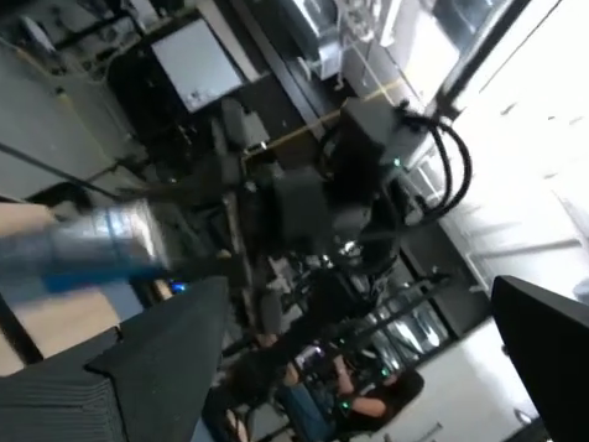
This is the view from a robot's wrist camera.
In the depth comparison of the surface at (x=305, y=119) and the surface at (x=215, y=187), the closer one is the surface at (x=215, y=187).
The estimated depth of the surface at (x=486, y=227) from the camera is 377 cm.
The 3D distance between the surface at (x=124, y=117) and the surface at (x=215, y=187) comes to 404 cm.
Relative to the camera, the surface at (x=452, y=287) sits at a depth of 410 cm.
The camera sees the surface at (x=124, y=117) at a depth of 391 cm.
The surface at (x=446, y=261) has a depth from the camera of 419 cm.
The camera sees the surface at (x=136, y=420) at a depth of 7 cm.
